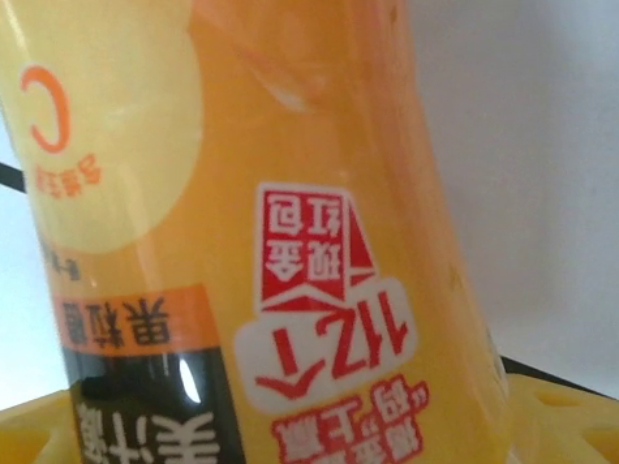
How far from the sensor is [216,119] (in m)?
0.05

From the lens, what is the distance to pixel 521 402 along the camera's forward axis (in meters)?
0.08

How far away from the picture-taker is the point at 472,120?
0.357ft

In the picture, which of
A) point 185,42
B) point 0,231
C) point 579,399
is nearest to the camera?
point 185,42

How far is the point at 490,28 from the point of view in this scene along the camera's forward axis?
107 mm

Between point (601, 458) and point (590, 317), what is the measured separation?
0.06 m

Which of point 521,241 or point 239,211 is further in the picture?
point 521,241

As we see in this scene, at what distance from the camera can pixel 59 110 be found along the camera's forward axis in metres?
0.05

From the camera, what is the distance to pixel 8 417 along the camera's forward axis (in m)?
0.07

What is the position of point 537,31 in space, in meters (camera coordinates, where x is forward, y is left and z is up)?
(0.108, -0.049, 0.043)

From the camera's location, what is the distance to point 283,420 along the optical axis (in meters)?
0.05

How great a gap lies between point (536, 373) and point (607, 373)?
1.7cm

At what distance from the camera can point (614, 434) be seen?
2.73 inches

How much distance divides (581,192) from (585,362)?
0.04 m

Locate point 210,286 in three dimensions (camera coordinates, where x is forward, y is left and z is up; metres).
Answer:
(0.050, 0.010, -0.005)

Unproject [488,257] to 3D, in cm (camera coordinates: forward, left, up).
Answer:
(11.3, -3.9, -0.5)

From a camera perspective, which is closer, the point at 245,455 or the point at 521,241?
the point at 245,455

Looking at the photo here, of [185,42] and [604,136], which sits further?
[604,136]

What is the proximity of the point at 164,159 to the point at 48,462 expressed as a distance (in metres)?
0.04

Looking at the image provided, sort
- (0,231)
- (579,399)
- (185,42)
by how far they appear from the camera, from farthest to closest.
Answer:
(0,231)
(579,399)
(185,42)

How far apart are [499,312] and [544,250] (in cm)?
1.7

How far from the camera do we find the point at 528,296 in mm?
115
